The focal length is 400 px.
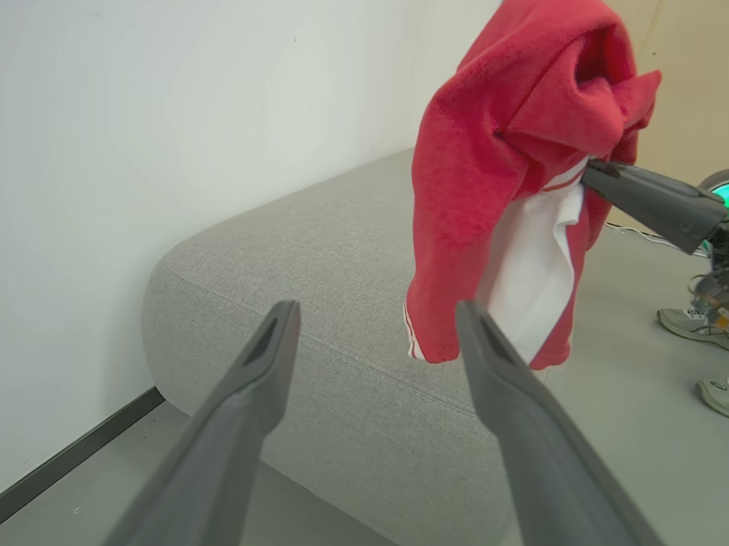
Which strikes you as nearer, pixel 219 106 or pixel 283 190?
pixel 219 106

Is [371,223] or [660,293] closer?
[371,223]

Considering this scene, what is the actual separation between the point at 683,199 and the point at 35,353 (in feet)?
2.187

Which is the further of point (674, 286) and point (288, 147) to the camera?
point (674, 286)

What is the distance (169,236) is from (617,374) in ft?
3.342

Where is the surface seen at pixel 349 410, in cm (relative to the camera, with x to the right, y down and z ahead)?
(-1.5, 14.2, 41.7)

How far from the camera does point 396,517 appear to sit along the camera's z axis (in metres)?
0.441

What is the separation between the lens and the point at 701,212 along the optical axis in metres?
0.179

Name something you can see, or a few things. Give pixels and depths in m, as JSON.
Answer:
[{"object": "seat", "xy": [320, 299], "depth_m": 0.460}]

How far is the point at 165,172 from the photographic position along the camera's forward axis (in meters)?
0.556

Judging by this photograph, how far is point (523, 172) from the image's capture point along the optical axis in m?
0.168

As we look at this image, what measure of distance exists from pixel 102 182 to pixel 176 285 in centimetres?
15.4

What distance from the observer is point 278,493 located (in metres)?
0.620

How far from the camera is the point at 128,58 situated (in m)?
0.453

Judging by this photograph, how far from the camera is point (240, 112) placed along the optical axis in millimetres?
625

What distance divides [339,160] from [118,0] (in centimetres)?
53.2

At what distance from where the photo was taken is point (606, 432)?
793 millimetres

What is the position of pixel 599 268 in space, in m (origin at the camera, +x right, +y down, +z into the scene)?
(0.859, -0.014, 1.405)
